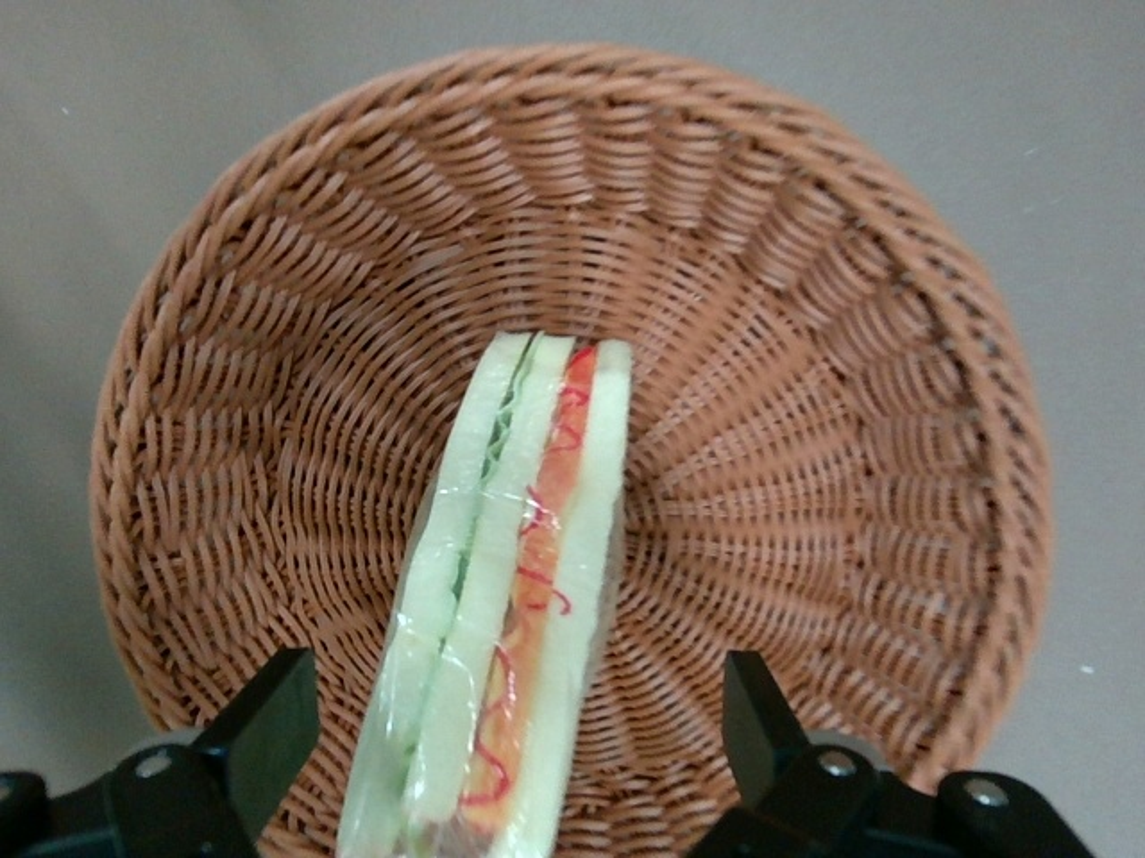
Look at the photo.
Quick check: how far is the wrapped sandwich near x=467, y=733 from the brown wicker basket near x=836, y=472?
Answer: The wrapped sandwich near x=467, y=733 and the brown wicker basket near x=836, y=472 sit about 154 millimeters from each other.
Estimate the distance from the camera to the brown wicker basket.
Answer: In this image, the depth of the brown wicker basket is roughly 242 millimeters.
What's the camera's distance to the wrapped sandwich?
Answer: In this image, the depth of the wrapped sandwich is roughly 156 millimeters.
